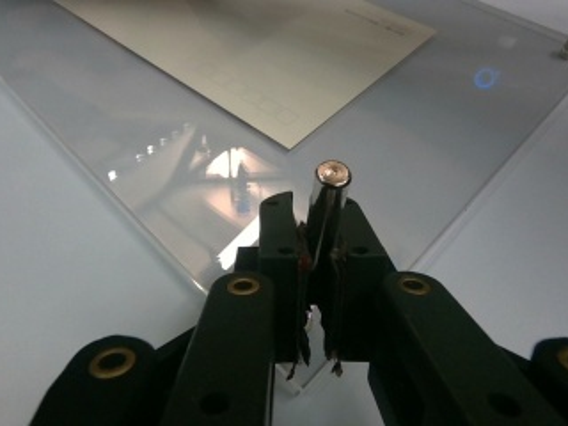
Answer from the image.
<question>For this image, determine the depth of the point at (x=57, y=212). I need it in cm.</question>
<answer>13.9</answer>
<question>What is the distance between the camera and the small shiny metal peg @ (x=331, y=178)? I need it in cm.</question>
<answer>7.9</answer>
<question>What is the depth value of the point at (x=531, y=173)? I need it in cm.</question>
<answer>16.8</answer>
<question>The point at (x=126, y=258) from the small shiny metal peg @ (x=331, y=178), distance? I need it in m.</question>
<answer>0.085</answer>
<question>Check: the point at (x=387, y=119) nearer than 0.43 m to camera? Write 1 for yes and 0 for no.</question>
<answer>1</answer>
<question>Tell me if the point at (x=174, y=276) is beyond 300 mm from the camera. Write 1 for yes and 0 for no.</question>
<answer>0</answer>
